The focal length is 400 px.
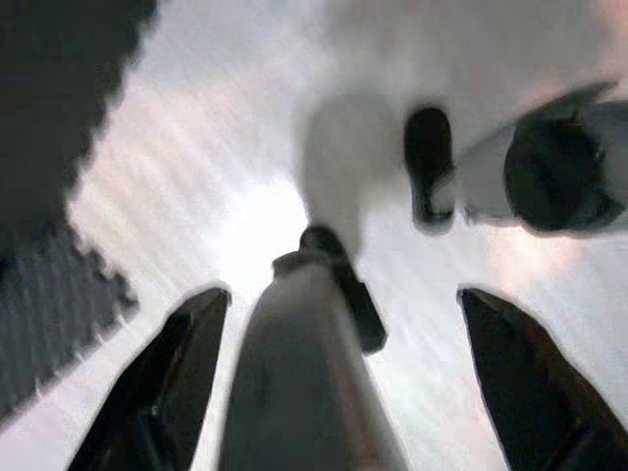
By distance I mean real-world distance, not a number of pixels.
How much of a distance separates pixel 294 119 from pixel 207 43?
0.516ft

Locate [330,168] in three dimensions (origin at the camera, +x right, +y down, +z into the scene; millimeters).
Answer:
(19, -97, 582)

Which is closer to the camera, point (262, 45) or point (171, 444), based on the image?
point (171, 444)

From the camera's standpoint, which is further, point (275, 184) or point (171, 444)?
point (275, 184)

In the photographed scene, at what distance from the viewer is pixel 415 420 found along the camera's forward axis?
67.6 cm

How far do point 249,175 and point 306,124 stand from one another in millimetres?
111

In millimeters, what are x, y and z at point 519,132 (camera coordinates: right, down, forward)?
(136, -69, 267)

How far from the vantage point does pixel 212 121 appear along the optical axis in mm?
572

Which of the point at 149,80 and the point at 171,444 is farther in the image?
the point at 149,80

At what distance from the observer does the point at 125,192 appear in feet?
1.96

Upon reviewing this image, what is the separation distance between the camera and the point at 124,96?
56.6 cm

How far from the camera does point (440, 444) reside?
27.14 inches

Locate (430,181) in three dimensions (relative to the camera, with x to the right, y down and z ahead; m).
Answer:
(0.154, -0.073, 0.542)

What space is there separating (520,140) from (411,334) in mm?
437

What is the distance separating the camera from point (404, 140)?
1.894 ft

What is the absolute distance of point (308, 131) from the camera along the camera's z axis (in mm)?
572

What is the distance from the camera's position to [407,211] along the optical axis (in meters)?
0.60

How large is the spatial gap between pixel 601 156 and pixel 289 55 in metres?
0.43

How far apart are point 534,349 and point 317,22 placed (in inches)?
22.09

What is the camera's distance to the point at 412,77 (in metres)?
0.56

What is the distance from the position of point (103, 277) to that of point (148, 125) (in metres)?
0.25
